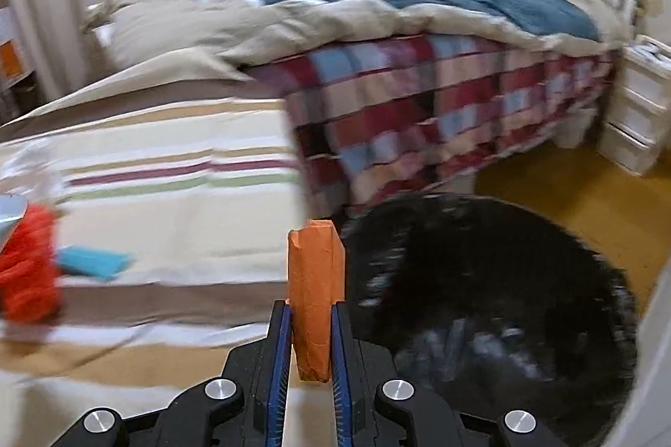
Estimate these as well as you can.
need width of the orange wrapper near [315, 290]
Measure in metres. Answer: Approximately 0.017 m
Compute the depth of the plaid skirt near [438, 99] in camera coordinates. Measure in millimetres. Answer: Approximately 742 mm
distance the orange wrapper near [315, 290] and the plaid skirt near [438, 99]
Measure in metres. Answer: Approximately 0.721 m
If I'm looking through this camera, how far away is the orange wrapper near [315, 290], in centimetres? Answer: Approximately 12.0 cm
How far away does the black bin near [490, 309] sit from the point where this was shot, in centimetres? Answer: Approximately 37.8 cm
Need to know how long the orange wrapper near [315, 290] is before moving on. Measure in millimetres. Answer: Approximately 51 mm
